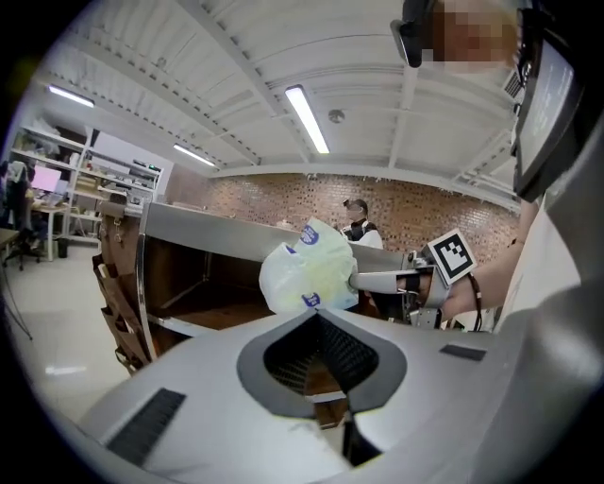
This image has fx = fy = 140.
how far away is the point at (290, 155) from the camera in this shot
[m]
2.792
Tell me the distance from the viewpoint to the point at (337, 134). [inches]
78.9
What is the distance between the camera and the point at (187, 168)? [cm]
286.0
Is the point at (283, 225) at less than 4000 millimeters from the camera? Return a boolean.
True
